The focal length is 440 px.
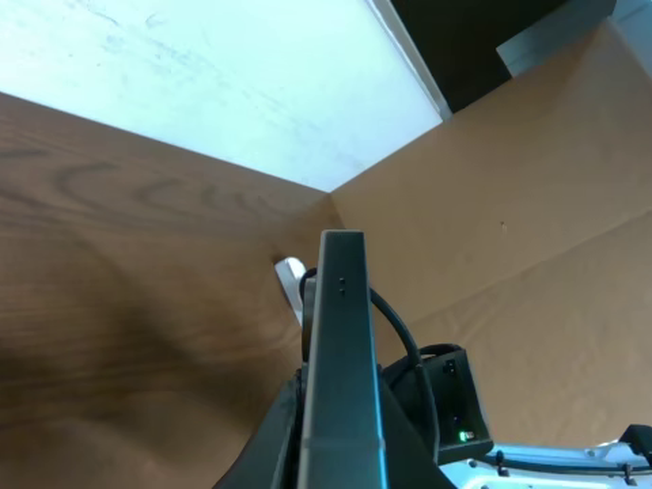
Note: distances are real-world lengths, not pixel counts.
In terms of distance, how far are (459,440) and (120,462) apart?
302 millimetres

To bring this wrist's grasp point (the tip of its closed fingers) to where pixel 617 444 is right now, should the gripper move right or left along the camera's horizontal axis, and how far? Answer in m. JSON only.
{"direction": "right", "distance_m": 0.233}

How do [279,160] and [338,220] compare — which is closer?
[279,160]

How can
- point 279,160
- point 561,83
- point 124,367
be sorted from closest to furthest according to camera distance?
point 124,367 < point 279,160 < point 561,83

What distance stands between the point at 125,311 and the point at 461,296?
2.615 ft

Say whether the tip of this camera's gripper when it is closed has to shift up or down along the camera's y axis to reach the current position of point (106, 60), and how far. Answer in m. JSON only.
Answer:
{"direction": "up", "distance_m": 0.238}

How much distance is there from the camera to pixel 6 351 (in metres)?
0.36

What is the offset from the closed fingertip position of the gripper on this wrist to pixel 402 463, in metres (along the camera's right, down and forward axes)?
(0.007, -0.003, -0.035)

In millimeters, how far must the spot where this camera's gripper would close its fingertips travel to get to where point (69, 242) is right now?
450

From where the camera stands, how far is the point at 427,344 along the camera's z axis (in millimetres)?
1091

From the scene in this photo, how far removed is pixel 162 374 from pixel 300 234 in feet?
1.69

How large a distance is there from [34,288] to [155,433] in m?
0.17

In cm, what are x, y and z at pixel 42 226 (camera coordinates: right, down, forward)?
(-27.6, -1.8, 44.2)

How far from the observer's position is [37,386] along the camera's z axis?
0.37m

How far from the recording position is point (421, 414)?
0.840 feet

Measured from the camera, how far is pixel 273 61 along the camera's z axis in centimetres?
61.8

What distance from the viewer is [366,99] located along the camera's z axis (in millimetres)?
826

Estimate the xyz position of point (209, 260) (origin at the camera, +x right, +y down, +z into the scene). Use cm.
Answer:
(-16.5, 2.2, 64.1)

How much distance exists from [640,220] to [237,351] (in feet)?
2.83

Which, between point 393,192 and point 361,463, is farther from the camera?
point 393,192

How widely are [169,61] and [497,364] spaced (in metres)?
0.91

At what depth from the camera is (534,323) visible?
0.99m

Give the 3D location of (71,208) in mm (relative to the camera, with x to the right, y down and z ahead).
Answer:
(-269, -38, 480)

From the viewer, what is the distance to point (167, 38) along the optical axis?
50.6cm

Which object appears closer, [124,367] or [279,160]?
[124,367]

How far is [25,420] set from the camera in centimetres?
34.7

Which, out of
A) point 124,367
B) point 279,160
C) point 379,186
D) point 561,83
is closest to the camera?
point 124,367
